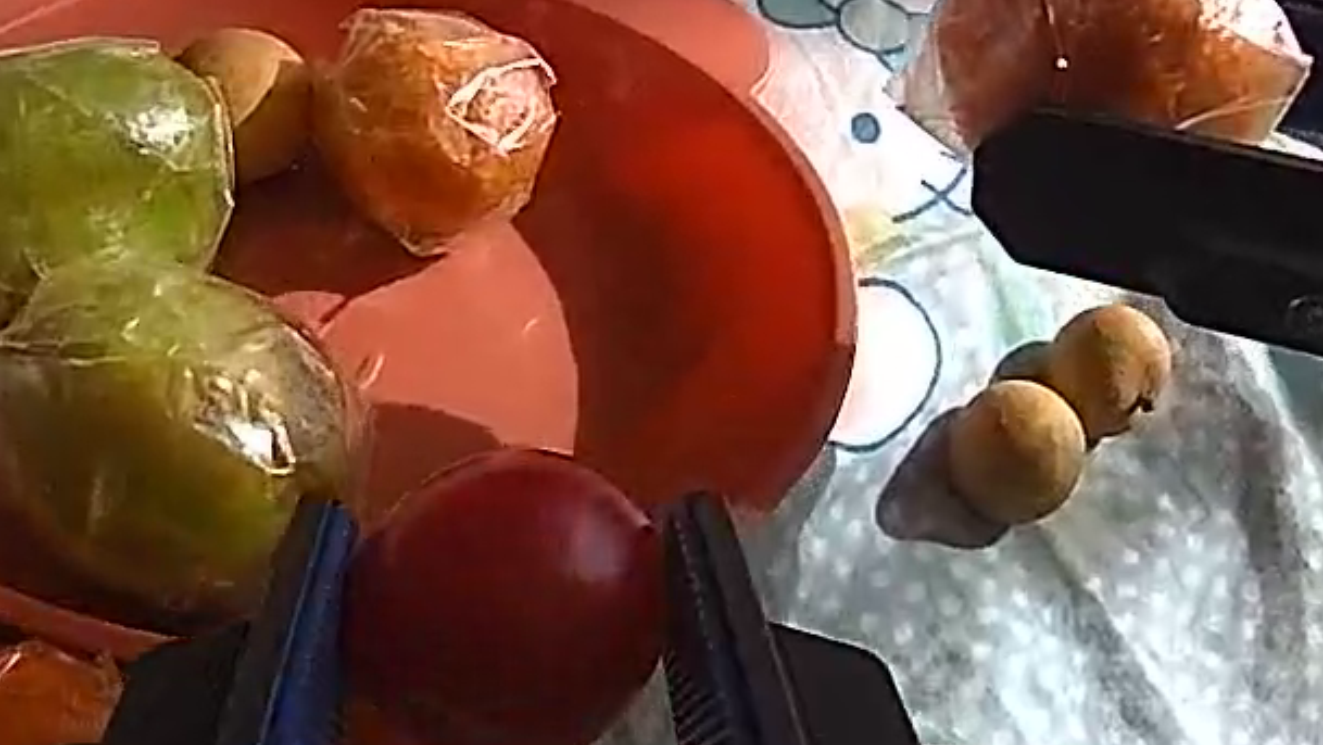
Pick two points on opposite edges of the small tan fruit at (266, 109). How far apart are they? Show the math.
Actual span ~ 2.5 cm
Opposite edges: (227, 28), (292, 163)
Apparent span = sqrt((292 - 227)**2 + (163 - 28)**2) = 150 px
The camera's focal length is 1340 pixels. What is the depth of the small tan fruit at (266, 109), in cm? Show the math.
Depth = focal length * actual span / apparent span = 1340 * 2.5 / 150 = 22.3 cm
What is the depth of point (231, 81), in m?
0.212
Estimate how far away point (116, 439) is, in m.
0.148
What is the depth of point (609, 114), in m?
0.228
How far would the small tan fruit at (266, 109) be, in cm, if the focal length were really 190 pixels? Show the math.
Depth = focal length * actual span / apparent span = 190 * 2.5 / 150 = 3.2 cm
